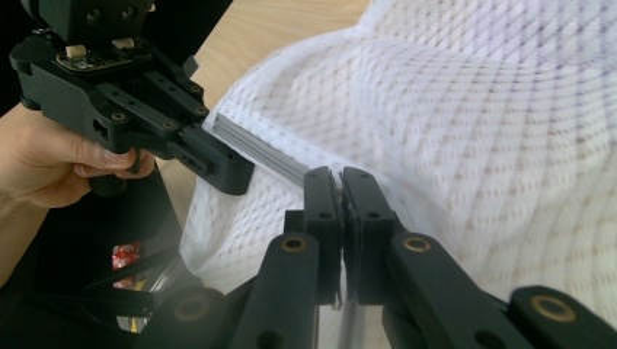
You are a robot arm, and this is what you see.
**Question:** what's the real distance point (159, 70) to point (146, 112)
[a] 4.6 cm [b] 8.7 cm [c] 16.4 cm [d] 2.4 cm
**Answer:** [a] 4.6 cm

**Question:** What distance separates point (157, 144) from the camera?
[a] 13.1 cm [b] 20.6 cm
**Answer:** [a] 13.1 cm

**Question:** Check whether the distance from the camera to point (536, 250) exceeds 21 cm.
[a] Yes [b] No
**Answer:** [b] No

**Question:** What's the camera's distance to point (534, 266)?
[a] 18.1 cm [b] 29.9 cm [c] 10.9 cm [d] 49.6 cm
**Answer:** [c] 10.9 cm

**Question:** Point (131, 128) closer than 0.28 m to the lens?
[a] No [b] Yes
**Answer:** [b] Yes

